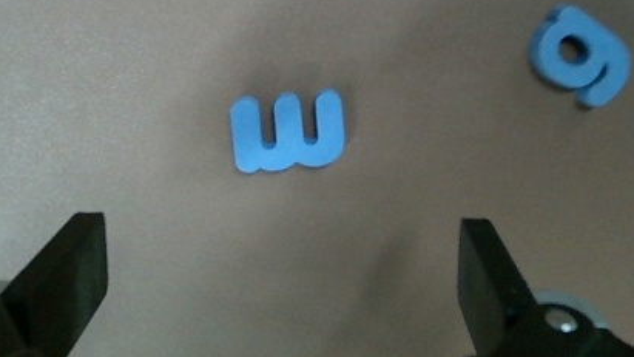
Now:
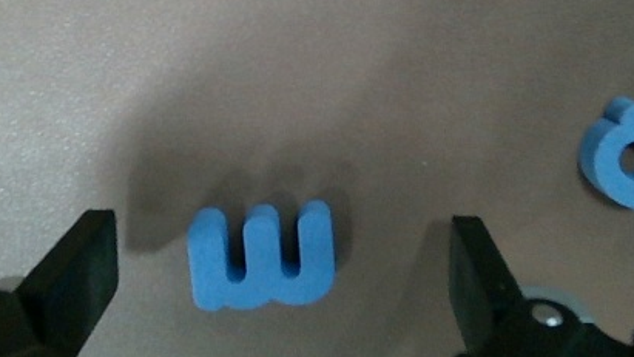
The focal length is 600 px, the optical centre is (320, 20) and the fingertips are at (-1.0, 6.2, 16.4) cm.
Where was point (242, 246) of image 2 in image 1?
[272, 122]
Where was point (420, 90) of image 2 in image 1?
[407, 1]
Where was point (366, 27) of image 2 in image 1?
out of view
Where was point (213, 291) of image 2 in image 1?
[251, 156]
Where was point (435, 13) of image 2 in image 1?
out of view
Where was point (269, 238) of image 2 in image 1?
[293, 117]
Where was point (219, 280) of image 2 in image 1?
[255, 148]
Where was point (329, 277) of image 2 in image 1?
[341, 144]
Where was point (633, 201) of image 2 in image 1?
[569, 81]
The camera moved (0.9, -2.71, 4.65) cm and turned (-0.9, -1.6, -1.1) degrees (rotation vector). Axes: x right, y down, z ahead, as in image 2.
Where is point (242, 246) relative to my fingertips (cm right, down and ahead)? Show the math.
In image 1: (272, 122)
Lens distortion: small
With the camera's turn undone = (272, 122) rotated by (0.9, 1.6, 1.1) degrees = (287, 111)
Shift in y = 111 - 246 = -135 px
Pixels from centre = 111 - 20 = 91 px
Depth = (focal length * move down - pixels from centre * move ahead) / shift = (600 * (-2.71) - 91 * 4.65) / (-135) = (-1626 - 423.15) / (-135) = -2049.15 / (-135) = 15.2 cm
Right of the camera = (x - centre x) * depth / focal length = (242 - 320) * 15.2 / 600 = -2.0 cm
Down from the camera = (y - centre y) * depth / focal length = (246 - 20) * 15.2 / 600 = 5.7 cm
From the fingertips = (right, down, depth) - fingertips = (-2.0, 5.7, 15.2) - (-1.0, 6.2, 16.4) = (-1.0, -0.5, -1.2) cm
Would closing now pinch that exact spot? yes
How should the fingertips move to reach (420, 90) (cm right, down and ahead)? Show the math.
In image 1: (407, 1)
Lens distortion: small
With the camera's turn undone = (407, 1) rotated by (0.9, 1.6, 1.1) degrees = (425, -7)
Shift in y = -7 - 90 = -97 px
Pixels from centre = -7 - 20 = -27 px
Depth = (focal length * move down - pixels from centre * move ahead) / shift = (600 * (-2.71) - (-27) * 4.65) / (-97) = (-1626 - (-125.55)) / (-97) = -1500.45 / (-97) = 15.5 cm
Right of the camera = (x - centre x) * depth / focal length = (420 - 320) * 15.5 / 600 = 2.6 cm
Down from the camera = (y - centre y) * depth / focal length = (90 - 20) * 15.5 / 600 = 1.8 cm
From the fingertips = (right, down, depth) - fingertips = (2.6, 1.8, 15.5) - (-1.0, 6.2, 16.4) = (3.6, -4.4, -0.9) cm
Would closing now pinch that exact spot? no
